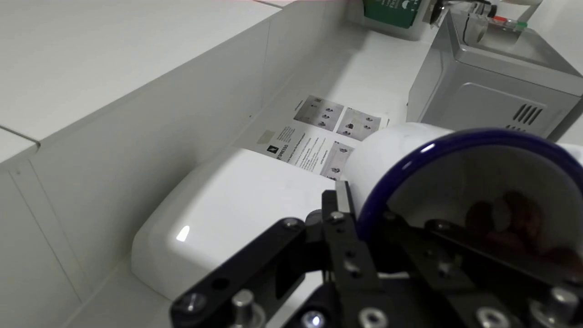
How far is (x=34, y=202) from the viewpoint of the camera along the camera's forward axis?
0.977 ft

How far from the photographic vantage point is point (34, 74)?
1.136 feet

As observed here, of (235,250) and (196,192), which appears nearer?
(235,250)

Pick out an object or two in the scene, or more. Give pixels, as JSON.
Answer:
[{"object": "white mug", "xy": [396, 150]}]

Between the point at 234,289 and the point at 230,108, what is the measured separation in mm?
610

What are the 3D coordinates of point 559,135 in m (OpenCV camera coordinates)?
(0.553, -0.058, 0.632)

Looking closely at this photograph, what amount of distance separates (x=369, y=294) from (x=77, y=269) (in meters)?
0.438

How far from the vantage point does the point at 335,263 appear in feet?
0.306

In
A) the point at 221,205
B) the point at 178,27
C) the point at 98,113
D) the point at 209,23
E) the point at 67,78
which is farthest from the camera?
the point at 209,23

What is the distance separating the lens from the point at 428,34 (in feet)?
5.446

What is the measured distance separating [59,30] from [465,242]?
0.548 metres

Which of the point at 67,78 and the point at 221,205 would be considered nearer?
the point at 67,78

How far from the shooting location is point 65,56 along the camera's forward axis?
15.25 inches

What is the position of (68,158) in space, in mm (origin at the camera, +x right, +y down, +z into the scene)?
(-220, -5, 314)

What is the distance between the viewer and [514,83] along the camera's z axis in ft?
1.976

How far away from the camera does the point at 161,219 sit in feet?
1.397

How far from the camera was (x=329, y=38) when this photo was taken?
1.500 meters

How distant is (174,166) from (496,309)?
51.6 cm
